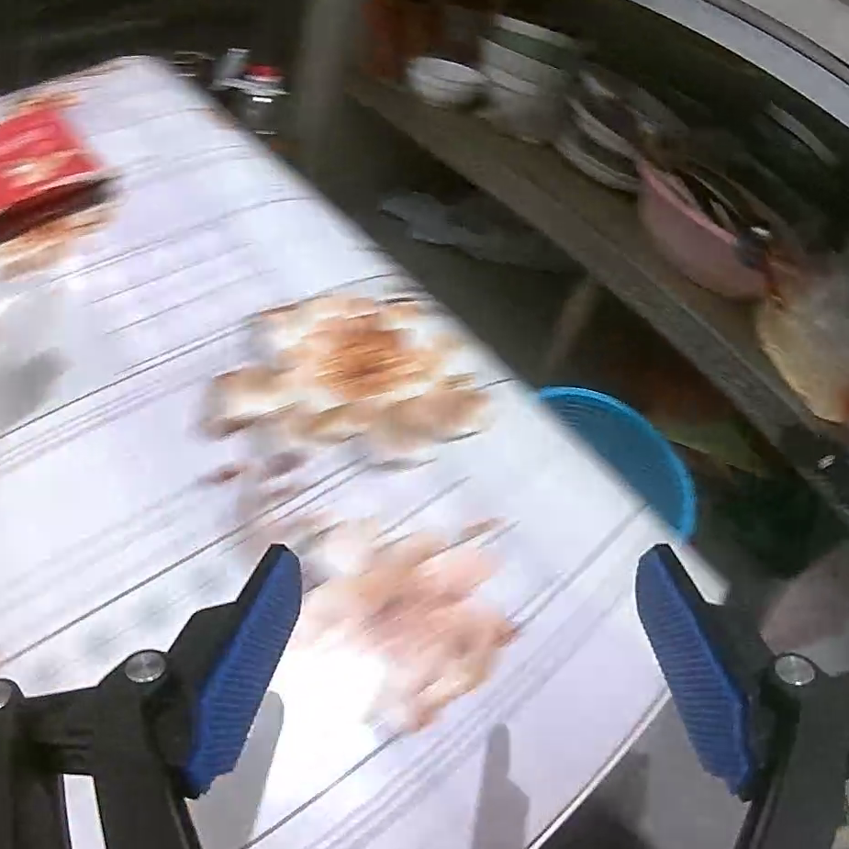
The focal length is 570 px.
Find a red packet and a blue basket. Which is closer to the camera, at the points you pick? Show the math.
Red packet: pixel (30, 160), depth ≈ 31.3 cm
Blue basket: pixel (611, 430), depth ≈ 75.4 cm
Compare the depths: 31.3 < 75.4
Answer: red packet
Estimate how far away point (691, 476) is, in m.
0.903
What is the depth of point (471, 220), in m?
1.204
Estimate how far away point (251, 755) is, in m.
0.154
